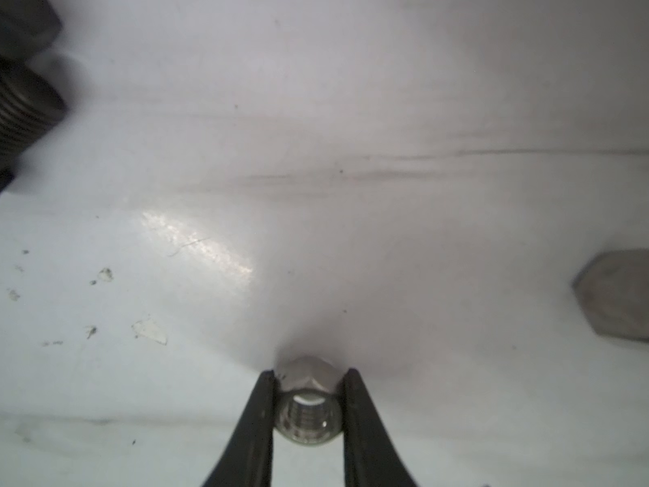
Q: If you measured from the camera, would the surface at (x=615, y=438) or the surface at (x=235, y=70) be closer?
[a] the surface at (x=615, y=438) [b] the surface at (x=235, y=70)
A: [b] the surface at (x=235, y=70)
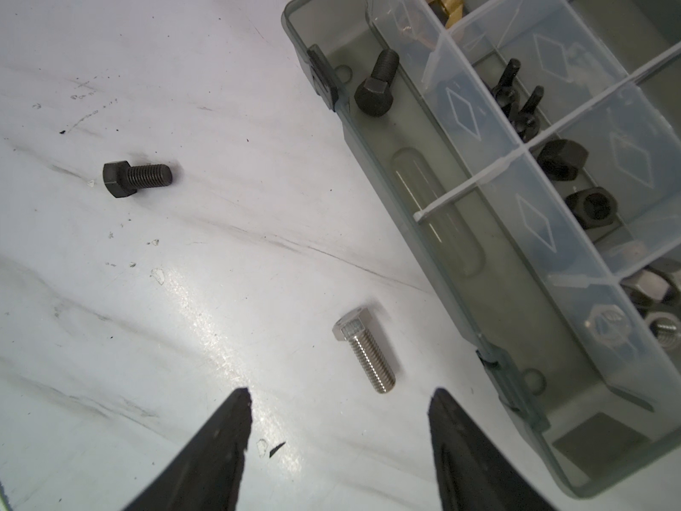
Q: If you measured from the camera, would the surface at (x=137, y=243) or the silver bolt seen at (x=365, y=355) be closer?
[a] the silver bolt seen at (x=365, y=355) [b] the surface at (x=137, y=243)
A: [a] the silver bolt seen at (x=365, y=355)
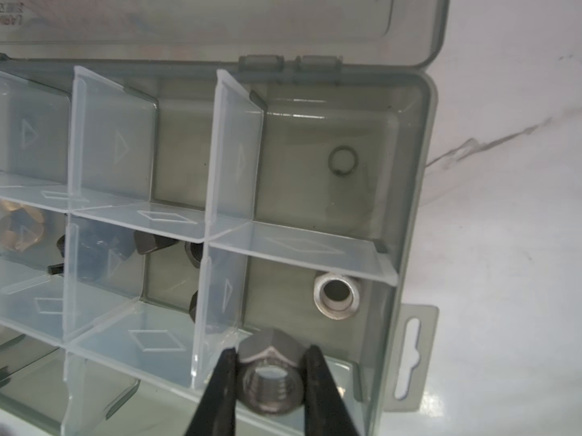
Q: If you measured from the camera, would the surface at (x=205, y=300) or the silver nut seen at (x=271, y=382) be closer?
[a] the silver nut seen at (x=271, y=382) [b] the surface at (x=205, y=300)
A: [a] the silver nut seen at (x=271, y=382)
